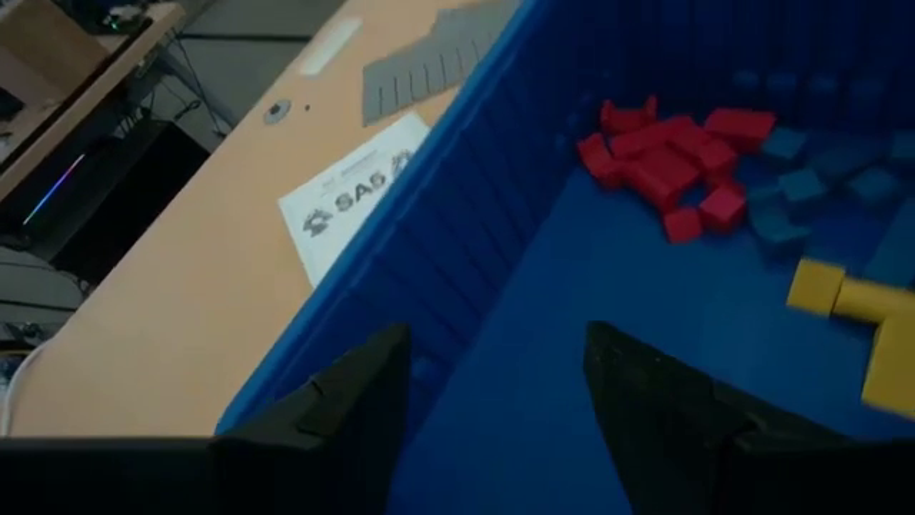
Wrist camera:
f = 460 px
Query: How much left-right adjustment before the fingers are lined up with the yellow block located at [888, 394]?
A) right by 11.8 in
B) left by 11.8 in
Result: A
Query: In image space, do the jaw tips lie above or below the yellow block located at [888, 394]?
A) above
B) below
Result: A
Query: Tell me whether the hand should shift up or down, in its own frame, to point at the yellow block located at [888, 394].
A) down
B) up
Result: A
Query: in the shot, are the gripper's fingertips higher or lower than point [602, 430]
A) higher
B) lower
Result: A
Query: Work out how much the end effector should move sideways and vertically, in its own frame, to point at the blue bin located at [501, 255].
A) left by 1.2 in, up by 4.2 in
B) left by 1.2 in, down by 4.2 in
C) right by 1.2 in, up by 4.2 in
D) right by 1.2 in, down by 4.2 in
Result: D
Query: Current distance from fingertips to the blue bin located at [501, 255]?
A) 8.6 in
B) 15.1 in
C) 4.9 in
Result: B
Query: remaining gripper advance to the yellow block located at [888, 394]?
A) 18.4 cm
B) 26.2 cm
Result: A
